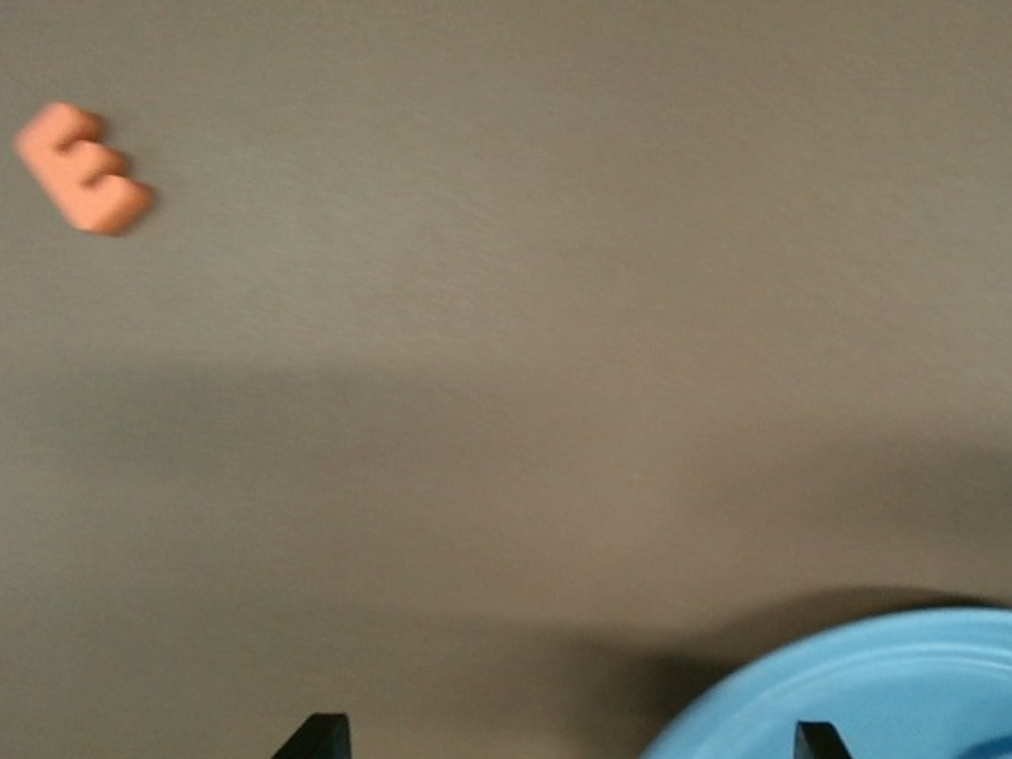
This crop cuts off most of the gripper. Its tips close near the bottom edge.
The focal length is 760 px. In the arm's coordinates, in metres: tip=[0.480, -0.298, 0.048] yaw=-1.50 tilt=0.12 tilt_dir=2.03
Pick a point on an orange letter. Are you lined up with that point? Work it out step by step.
Orange letter: pixel (63, 152)
Where the gripper would land: (608, 657)
Error right in the picture ≈ -0.150 m
Error up in the picture ≈ 0.146 m
Picture right, in the arm's axes = (cos(yaw), sin(yaw)) = (cos(-1.50), sin(-1.50)) = (0.071, -0.997)
Picture up, in the arm's axes = (-sin(yaw), cos(yaw)) = (0.997, 0.071)
Move = error right * picture right + error up * picture up = -0.150 * (0.071, -0.997) + 0.146 * (0.997, 0.071) = (0.135, 0.160) m
Target = tip + move = (0.480, -0.298) + (0.135, 0.160) = (0.615, -0.138) m
Length of the move = sqrt(0.135^2 + 0.160^2) = 0.209 m
Lined up (within 0.02 m)? 0.209 >= 0.02, so no
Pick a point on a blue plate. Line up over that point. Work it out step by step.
Blue plate: pixel (940, 697)
Where the gripper would land: (608, 657)
Error right in the picture ≈ 0.092 m
Error up in the picture ≈ -0.006 m
Picture right, in the arm's axes = (cos(yaw), sin(yaw)) = (cos(-1.50), sin(-1.50)) = (0.071, -0.997)
Picture up, in the arm's axes = (-sin(yaw), cos(yaw)) = (0.997, 0.071)
Move = error right * picture right + error up * picture up = 0.092 * (0.071, -0.997) + (-0.006) * (0.997, 0.071) = (0.001, -0.092) m
Target = tip + move = (0.480, -0.298) + (0.001, -0.092) = (0.481, -0.390) m
Length of the move = sqrt(0.001^2 + (-0.092)^2) = 0.092 m
Lined up before moving (within 0.02 m)? 0.092 >= 0.02, so no
